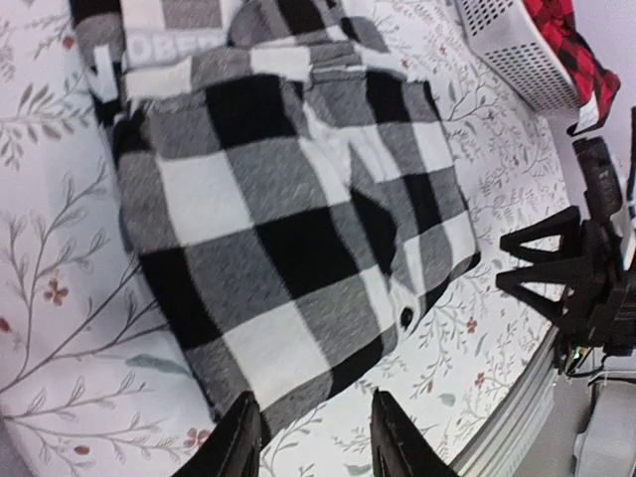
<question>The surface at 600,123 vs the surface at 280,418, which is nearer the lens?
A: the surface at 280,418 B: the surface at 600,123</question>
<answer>A: the surface at 280,418</answer>
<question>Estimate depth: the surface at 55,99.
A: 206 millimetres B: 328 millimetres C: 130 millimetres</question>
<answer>C: 130 millimetres</answer>
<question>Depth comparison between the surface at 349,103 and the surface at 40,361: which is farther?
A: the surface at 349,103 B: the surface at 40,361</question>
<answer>A: the surface at 349,103</answer>
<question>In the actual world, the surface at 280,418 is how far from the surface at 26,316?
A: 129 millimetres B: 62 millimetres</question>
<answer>A: 129 millimetres</answer>
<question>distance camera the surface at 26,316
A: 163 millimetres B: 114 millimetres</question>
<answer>B: 114 millimetres</answer>
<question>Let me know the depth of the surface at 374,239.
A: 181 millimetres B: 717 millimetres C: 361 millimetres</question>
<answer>A: 181 millimetres</answer>
